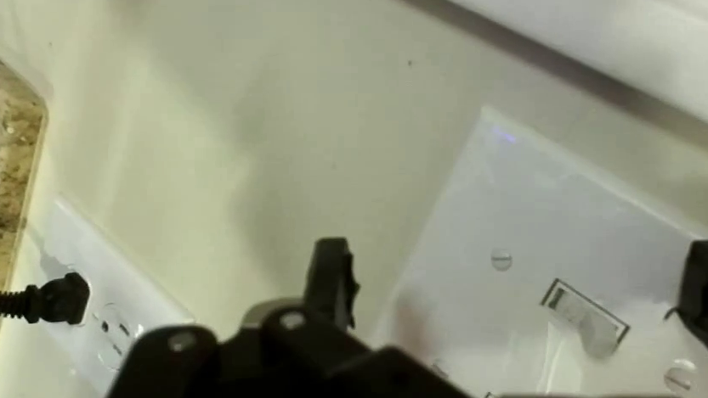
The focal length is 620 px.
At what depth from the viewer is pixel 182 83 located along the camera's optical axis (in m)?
0.291

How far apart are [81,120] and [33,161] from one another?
5.0 cm

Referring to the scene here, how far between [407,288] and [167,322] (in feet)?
0.461

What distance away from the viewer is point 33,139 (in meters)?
0.364

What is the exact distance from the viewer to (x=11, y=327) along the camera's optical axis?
1.326 ft

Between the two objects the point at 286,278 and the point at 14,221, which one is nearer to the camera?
the point at 286,278

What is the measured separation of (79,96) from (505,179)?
9.78 inches

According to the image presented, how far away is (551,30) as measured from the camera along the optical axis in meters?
0.172

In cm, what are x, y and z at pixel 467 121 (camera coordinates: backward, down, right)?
(-20.4, -2.6, 3.8)

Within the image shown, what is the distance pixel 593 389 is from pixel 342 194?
4.40 inches

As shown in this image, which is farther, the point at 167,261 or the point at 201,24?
the point at 167,261

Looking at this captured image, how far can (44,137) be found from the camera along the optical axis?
36.8 cm

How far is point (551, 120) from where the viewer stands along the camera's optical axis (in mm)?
186

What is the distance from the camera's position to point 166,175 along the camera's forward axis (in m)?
0.303

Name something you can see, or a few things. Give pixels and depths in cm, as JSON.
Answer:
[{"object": "black plug", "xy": [58, 298], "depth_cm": 33.3}]

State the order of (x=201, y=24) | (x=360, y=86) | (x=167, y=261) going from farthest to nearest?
(x=167, y=261), (x=201, y=24), (x=360, y=86)

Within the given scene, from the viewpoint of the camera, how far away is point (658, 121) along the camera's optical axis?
0.550ft

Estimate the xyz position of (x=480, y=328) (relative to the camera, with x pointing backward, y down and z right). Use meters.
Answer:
(-0.202, 0.043, 0.042)
